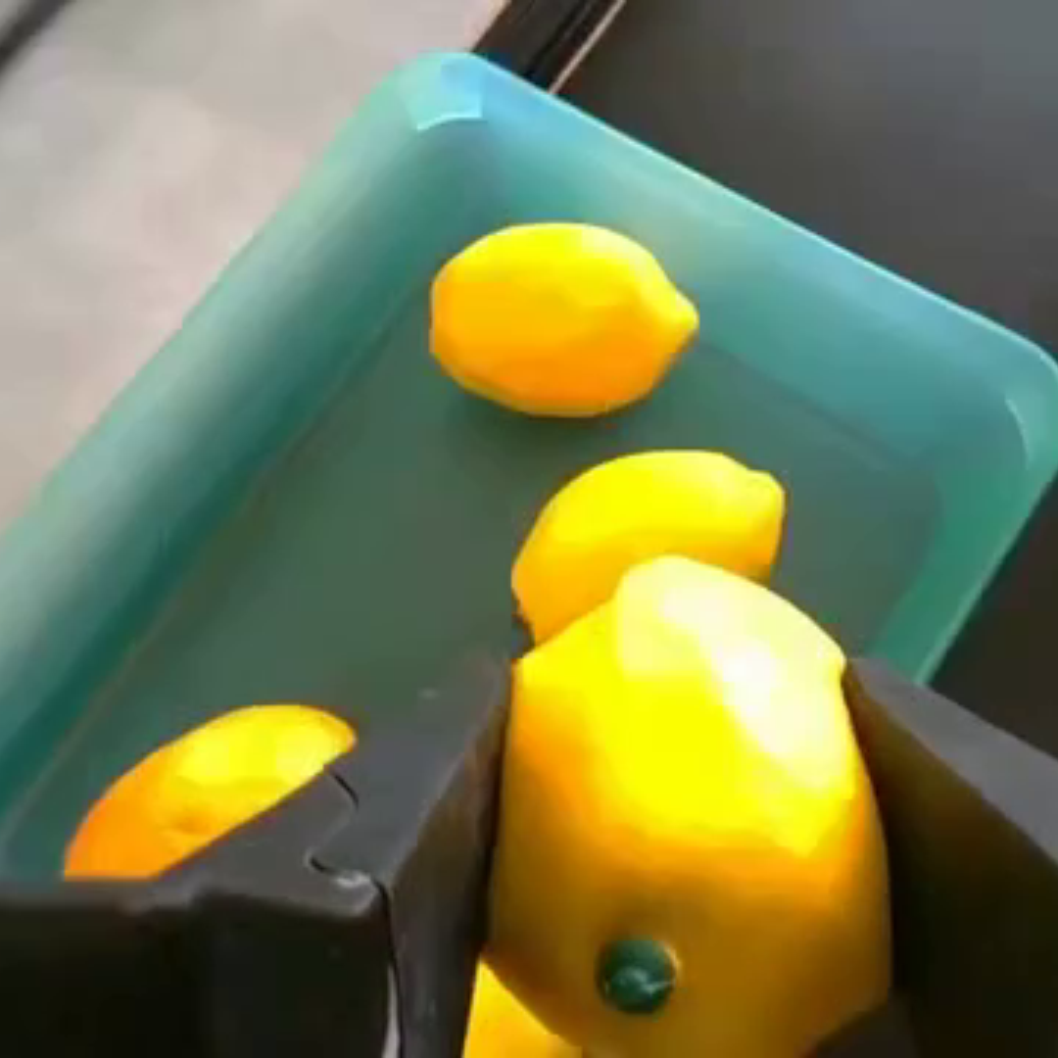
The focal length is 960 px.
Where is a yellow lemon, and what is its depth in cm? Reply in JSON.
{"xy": [686, 909], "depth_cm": 7.7}
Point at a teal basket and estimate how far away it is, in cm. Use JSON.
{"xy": [254, 556], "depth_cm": 26.6}
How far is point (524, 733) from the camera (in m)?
0.089
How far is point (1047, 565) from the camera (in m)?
0.250
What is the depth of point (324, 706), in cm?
25.3
